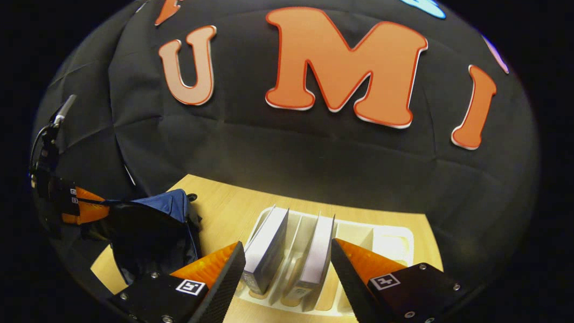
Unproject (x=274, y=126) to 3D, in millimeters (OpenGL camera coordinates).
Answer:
(-34, 110, -476)

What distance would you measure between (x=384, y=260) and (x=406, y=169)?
1.536 ft

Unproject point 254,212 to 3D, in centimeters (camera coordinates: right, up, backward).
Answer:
(-11.2, -19.9, -57.0)

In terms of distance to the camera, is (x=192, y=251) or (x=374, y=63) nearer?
(x=374, y=63)

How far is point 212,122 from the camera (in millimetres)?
517

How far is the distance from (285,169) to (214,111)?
0.313 m

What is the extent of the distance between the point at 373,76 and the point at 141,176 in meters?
0.981

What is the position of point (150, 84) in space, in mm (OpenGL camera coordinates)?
(-525, 350, -449)

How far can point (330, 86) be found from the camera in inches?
14.03

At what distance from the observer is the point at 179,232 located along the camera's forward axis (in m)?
0.360

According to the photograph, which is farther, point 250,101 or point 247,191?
point 247,191

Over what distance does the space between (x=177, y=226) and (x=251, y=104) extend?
0.421 m

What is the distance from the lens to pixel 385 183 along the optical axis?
0.504 m

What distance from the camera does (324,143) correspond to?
0.471 m

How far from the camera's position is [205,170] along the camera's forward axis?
2.235 feet

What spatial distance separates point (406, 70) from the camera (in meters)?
0.271

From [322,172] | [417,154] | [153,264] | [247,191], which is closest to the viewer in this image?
[153,264]

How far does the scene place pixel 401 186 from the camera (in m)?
0.497

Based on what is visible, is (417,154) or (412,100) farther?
(417,154)

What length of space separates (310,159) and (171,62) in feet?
1.994

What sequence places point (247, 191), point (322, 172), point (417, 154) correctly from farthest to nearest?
point (247, 191) → point (322, 172) → point (417, 154)

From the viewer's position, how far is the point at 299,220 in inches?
14.29

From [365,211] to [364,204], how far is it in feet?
0.106
